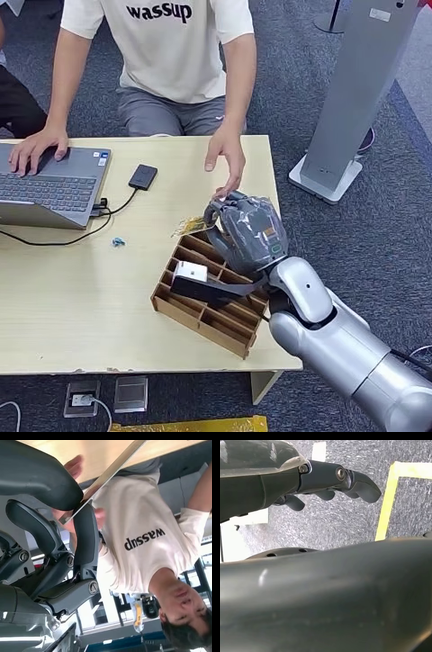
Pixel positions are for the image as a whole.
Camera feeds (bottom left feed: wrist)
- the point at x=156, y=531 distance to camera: 71.9 centimeters
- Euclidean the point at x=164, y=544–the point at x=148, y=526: 8.7 centimeters
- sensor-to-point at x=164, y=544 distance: 71.4 centimeters
